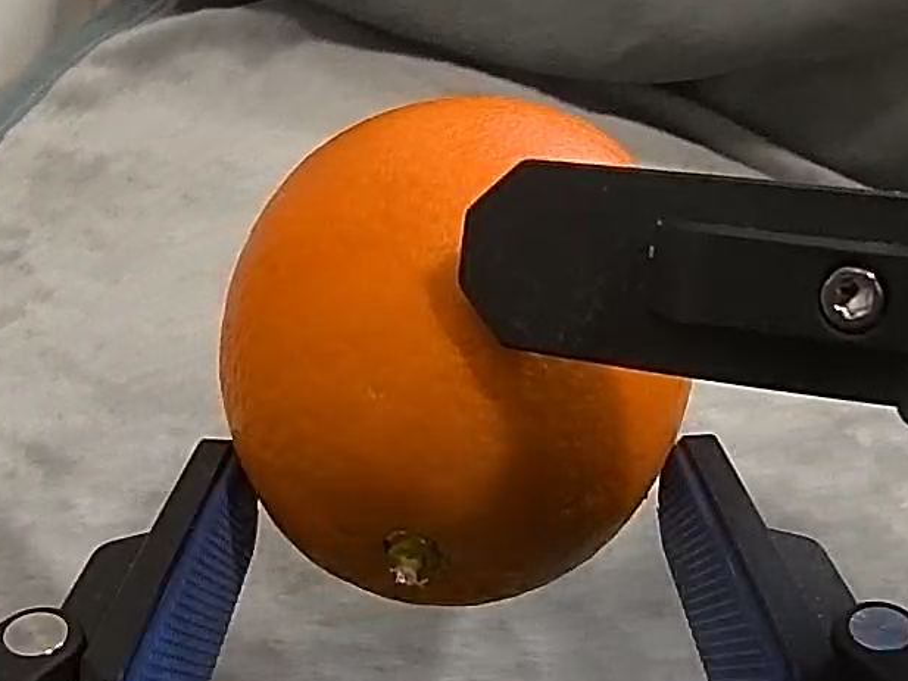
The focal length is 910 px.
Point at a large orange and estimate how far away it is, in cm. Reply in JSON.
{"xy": [431, 462], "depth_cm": 9.6}
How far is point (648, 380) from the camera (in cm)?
10.5
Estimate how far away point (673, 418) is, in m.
0.111
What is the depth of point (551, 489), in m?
0.099
